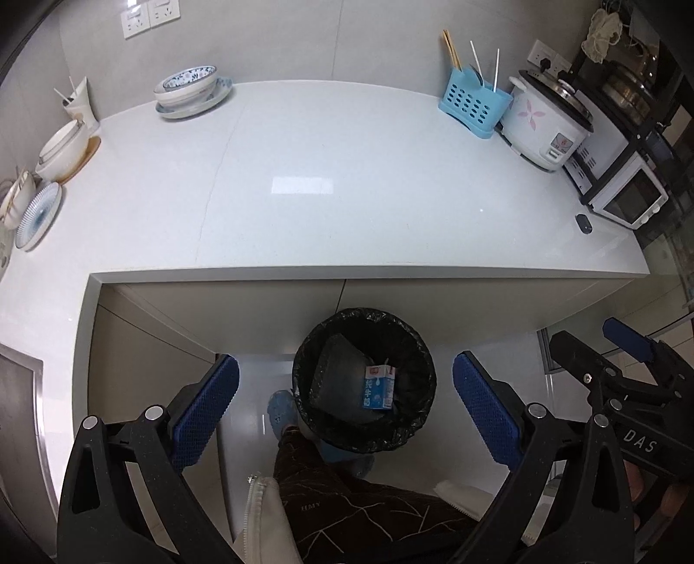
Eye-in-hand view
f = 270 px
**Give your best guess for how wide the blue-and-white milk carton is. I need it in inches. Round it. Answer in JSON.**
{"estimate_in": 3}

**For this image, determine the depth of the blue-and-white milk carton. I need it in inches. Round it. Answer in JSON.**
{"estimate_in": 24}

**What's the spatial distance between the black-lined trash bin at (306, 373) and the white counter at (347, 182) in inches? Round it. Answer in JSON.**
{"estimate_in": 14}

